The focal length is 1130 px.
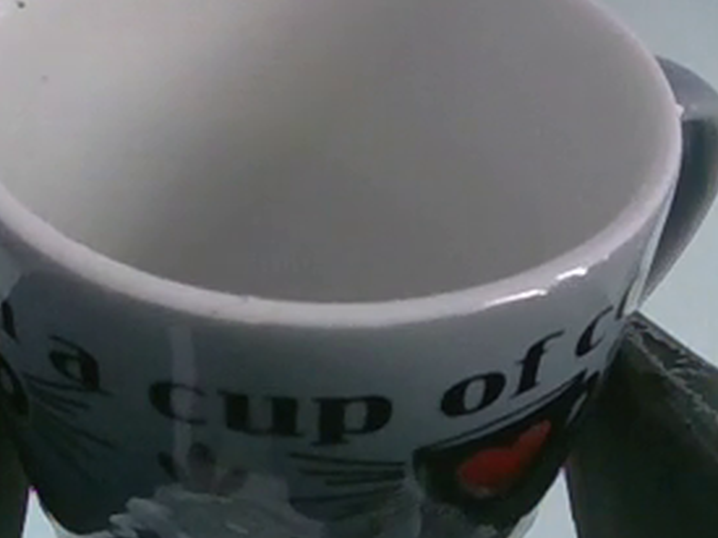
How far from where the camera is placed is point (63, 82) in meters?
0.12

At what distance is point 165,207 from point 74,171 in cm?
1.7

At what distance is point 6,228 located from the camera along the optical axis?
0.09 metres

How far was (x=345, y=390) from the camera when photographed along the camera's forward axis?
0.09 metres

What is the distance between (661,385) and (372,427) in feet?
0.10

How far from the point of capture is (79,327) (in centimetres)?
8.8

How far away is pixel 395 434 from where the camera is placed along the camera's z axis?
3.66 inches

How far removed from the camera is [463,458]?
9.9 centimetres

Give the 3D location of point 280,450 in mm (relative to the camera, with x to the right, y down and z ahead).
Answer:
(-6, 14, 93)

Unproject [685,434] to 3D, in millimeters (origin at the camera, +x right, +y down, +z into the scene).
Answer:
(27, 14, 97)

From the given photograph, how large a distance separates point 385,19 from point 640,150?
4.0 centimetres

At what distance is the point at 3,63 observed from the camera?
0.358 ft

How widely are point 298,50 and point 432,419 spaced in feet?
0.20

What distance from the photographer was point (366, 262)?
146mm

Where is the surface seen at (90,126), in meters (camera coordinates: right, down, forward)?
(-0.031, -0.016, 0.127)

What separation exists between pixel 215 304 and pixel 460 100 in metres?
0.06

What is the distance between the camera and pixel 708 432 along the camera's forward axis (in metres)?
0.10
